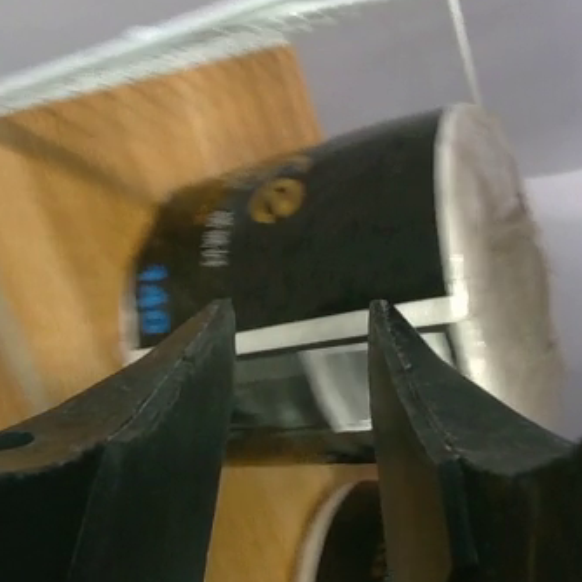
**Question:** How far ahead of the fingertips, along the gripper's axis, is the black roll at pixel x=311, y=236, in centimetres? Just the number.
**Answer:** 3

